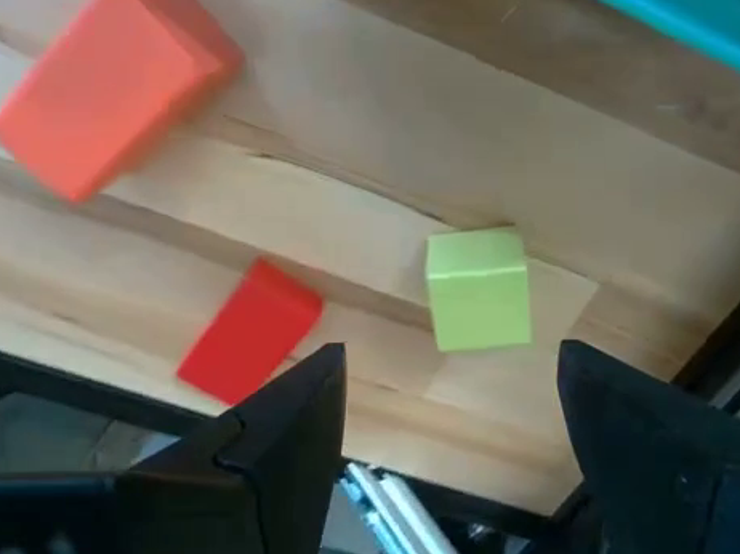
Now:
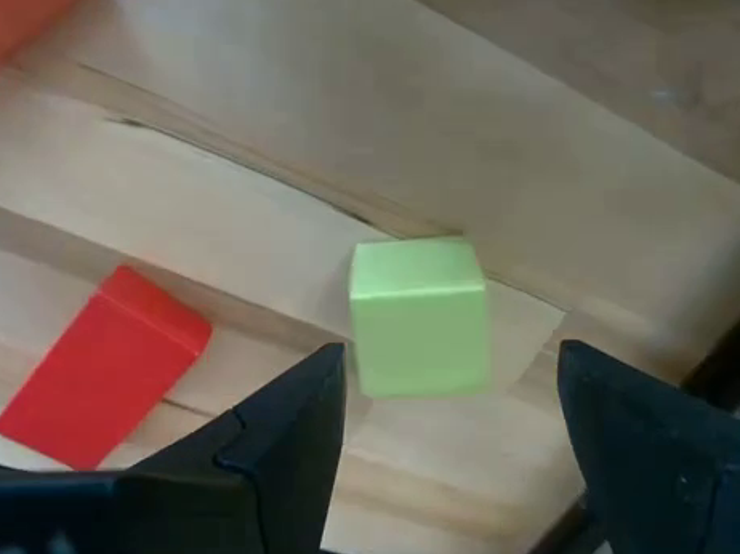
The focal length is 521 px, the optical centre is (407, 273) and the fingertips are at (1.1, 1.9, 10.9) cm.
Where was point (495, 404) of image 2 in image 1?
[543, 359]
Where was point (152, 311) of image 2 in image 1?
[281, 290]
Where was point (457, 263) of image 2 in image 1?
[506, 249]
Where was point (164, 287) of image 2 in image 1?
[288, 272]
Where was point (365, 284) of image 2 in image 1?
[437, 266]
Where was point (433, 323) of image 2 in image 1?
[487, 294]
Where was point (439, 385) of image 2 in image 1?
[493, 339]
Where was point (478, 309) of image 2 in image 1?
[522, 286]
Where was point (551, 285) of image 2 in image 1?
[587, 263]
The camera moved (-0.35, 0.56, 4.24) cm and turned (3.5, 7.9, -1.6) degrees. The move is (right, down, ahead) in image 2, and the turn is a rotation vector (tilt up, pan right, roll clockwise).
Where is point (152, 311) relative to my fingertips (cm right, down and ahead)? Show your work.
Same point in image 1: (281, 290)
Lens distortion: small
With the camera's turn undone = (281, 290) rotated by (-3.5, -7.9, 1.6) degrees = (200, 319)
Disparity in x = 200 − 152 = 48 px
Pixels from centre = 200 − 407 = -207 px
Depth = (focal length × move right − pixels from centre × move ahead) / disparity = (521 × (-0.35) − (-207) × 4.24) / 48 = (-182.35 − (-877.68)) / 48 = 695.33 / 48 = 14.5 cm
Right of the camera = (x − centre x) × depth / focal length = (152 − 407) × 14.5 / 521 = -7.1 cm
Down from the camera = (y − centre y) × depth / focal length = (311 − 273) × 14.5 / 521 = 1.1 cm
Offset = (right, down, depth) − fingertips = (-7.1, 1.1, 14.5) − (1.1, 1.9, 10.9) = (-8.2, -0.8, 3.6) cm
Between the fingers? no
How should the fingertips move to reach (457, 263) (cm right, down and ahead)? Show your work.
Same point in image 1: (506, 249)
Lens distortion: small
With the camera's turn undone = (506, 249) rotated by (-3.5, -7.9, 1.6) degrees = (433, 283)
Disparity in x = 433 − 457 = -24 px
Pixels from centre = 433 − 407 = 26 px
Depth = (focal length × move right − pixels from centre × move ahead) / disparity = (521 × (-0.35) − 26 × 4.24) / (-24) = (-182.35 − 110.24) / (-24) = -292.59 / (-24) = 12.2 cm
Right of the camera = (x − centre x) × depth / focal length = (457 − 407) × 12.2 / 521 = 1.2 cm
Down from the camera = (y − centre y) × depth / focal length = (263 − 273) × 12.2 / 521 = -0.2 cm
Offset = (right, down, depth) − fingertips = (1.2, -0.2, 12.2) − (1.1, 1.9, 10.9) = (0.1, -2.1, 1.3) cm
Between the fingers? no
